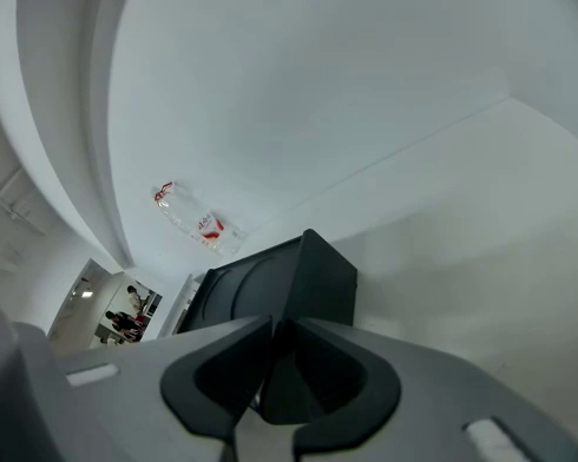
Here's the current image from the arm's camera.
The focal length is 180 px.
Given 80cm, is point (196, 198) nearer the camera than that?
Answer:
Yes
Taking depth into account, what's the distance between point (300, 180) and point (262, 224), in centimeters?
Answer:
~18.2cm
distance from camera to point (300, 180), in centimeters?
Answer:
~35.5cm
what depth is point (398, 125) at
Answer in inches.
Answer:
~8.9in
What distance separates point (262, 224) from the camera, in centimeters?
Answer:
~48.4cm
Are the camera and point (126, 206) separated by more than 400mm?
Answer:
Yes
